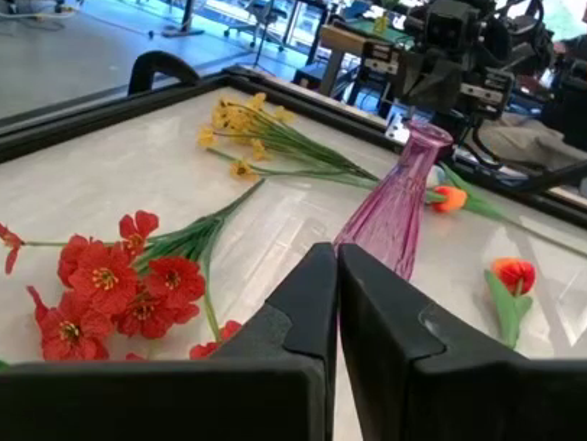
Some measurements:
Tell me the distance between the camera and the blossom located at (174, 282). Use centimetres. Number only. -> 28.1
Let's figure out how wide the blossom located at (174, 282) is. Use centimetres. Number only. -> 3.5
